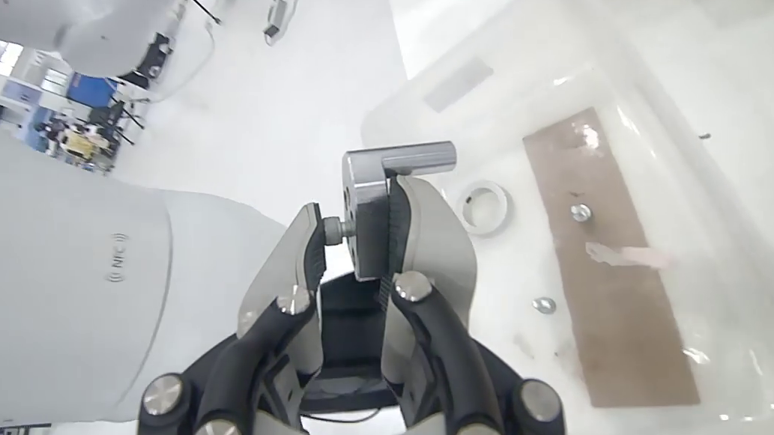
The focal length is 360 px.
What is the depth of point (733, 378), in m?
0.195
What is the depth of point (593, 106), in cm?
28.6
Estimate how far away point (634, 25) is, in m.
0.278
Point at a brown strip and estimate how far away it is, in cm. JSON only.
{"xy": [634, 361], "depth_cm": 23.1}
